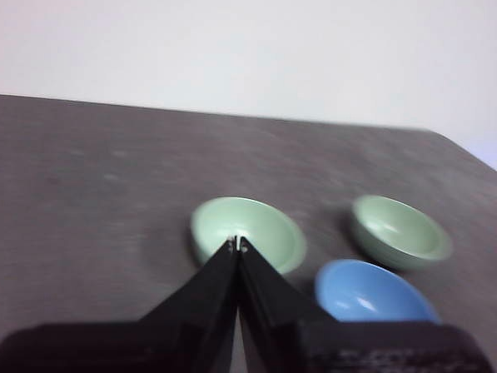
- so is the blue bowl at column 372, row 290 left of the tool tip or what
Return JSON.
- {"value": false}
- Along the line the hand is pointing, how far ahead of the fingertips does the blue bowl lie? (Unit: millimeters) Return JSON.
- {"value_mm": 282}
